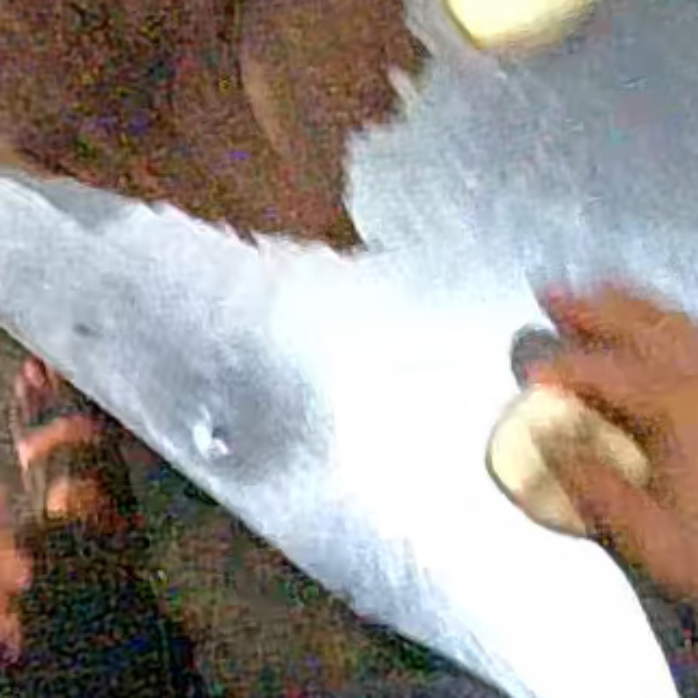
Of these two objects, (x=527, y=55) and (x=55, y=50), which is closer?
(x=55, y=50)

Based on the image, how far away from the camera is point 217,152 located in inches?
20.33

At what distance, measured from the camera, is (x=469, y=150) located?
1.748 ft

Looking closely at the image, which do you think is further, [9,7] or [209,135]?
[209,135]

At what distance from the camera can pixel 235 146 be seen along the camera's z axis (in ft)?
1.700

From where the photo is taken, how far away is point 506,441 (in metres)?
0.512

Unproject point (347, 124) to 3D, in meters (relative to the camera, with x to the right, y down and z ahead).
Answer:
(0.000, -0.099, 0.527)

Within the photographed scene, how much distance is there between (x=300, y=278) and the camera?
1.727 feet

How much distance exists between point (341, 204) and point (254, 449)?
4.41 inches

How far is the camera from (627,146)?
53.2 cm

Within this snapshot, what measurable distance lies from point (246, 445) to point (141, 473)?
4.6 cm

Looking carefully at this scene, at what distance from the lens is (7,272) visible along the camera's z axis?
51.9cm

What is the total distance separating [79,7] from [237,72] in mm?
74

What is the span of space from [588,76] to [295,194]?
141mm

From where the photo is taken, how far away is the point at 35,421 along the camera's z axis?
51.0 cm

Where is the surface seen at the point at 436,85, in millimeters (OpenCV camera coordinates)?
(39, -117, 533)

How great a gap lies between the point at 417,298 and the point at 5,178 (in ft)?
0.610

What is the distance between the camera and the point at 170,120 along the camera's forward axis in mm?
509

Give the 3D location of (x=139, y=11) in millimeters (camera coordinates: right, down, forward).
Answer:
(-88, -141, 496)

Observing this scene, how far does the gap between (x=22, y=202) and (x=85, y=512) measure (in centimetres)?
13.5

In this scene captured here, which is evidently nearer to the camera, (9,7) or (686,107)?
(9,7)
